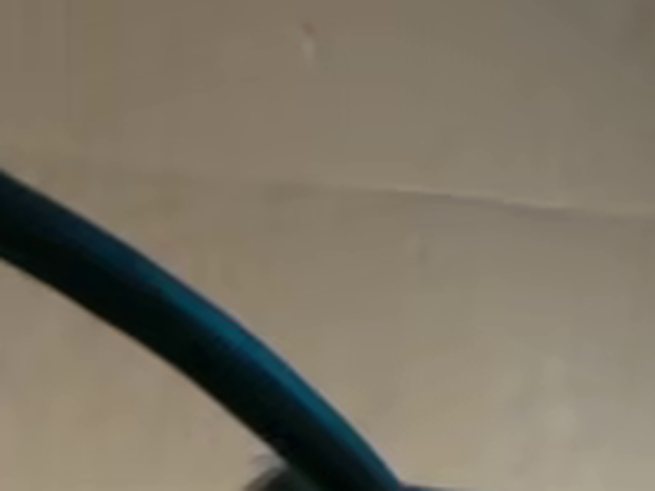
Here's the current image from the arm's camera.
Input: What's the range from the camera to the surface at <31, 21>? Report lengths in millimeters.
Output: About 906mm
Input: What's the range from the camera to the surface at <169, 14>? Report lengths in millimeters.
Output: About 897mm
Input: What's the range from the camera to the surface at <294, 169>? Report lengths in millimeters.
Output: About 907mm
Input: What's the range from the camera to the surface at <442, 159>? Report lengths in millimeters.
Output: About 896mm
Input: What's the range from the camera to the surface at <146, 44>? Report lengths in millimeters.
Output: About 902mm
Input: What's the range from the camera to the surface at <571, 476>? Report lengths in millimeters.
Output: About 932mm
